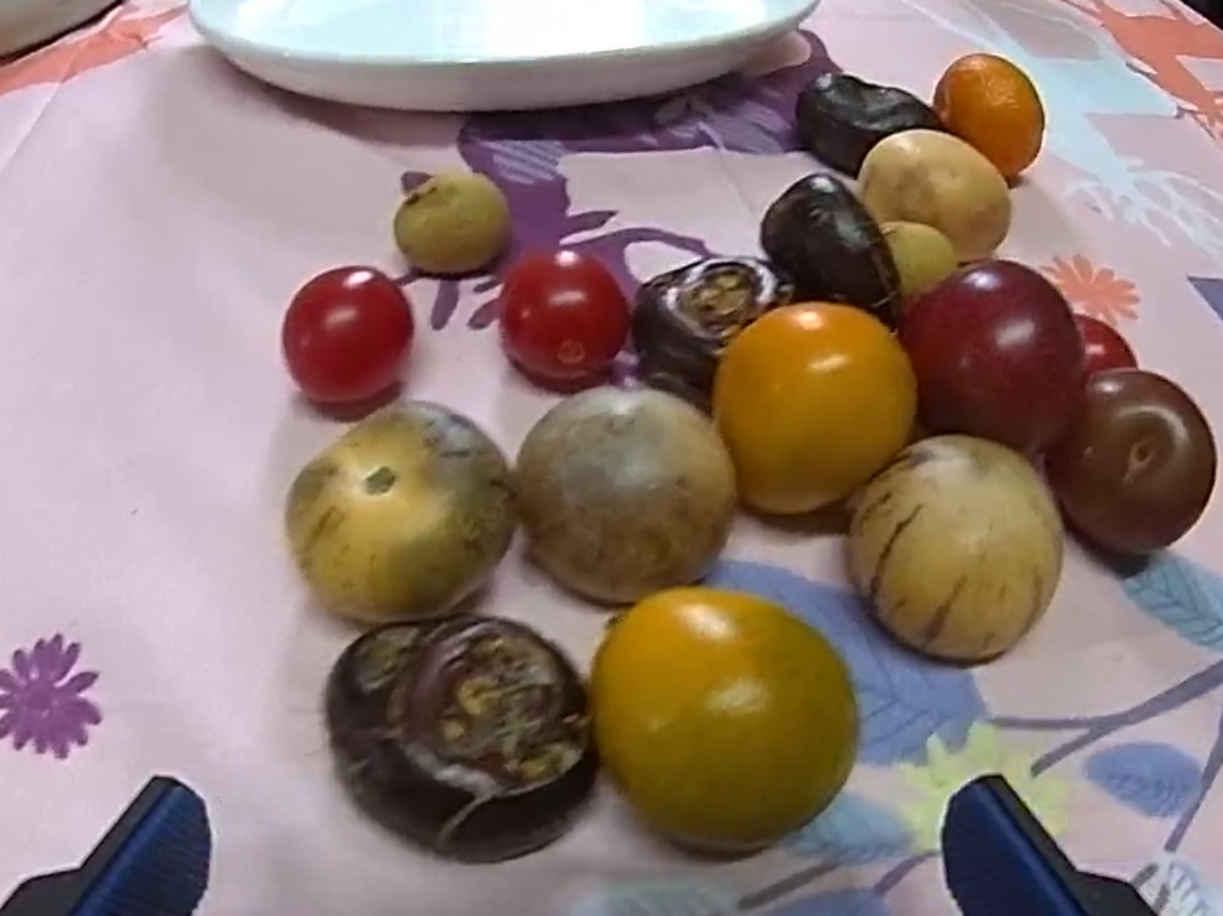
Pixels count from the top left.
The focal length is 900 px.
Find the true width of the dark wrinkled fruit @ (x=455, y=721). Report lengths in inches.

Around 1.5 inches.

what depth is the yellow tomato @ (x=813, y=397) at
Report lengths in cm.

Around 15.5 centimetres.

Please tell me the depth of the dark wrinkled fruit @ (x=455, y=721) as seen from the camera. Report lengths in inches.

Around 5.1 inches.

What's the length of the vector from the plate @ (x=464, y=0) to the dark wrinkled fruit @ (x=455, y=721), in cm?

Around 33.1 centimetres.

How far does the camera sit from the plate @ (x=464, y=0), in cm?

Around 34.0 centimetres.

